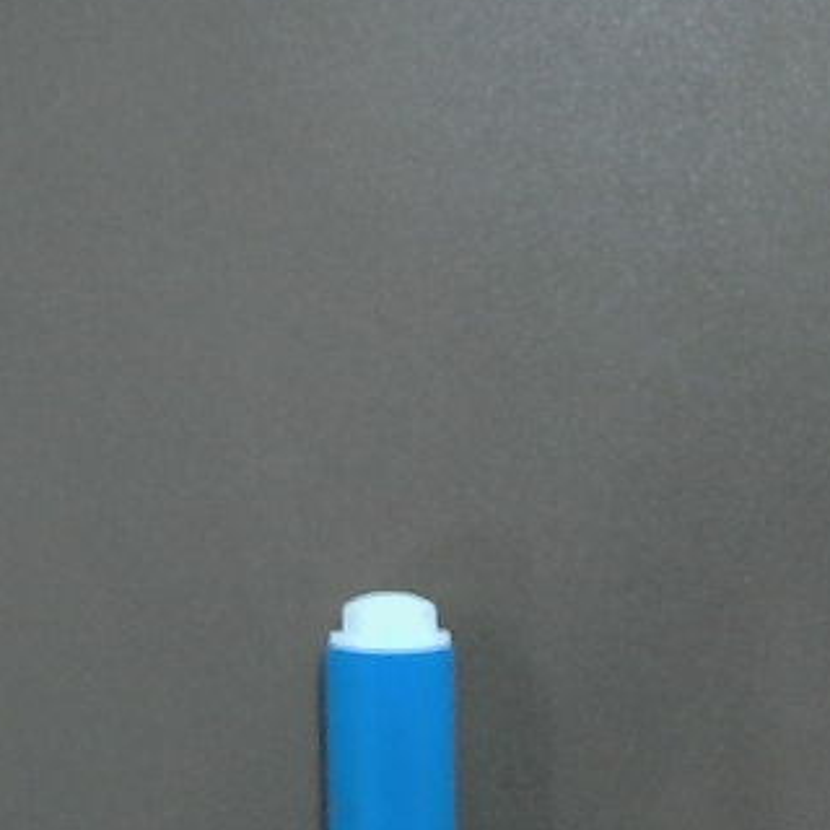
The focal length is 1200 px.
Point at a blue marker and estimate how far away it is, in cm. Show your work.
Pixel: (387, 652)
Endpoints: (328, 784), (452, 784)
Size in pixels = 452 - 328 = 124 px
Real size ~ 1.5 cm
Depth = focal length * real size / size in pixels = 1200 * 1.5 / 124 = 14.5 cm
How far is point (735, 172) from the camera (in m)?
0.164
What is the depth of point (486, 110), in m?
0.169
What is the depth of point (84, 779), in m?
0.161
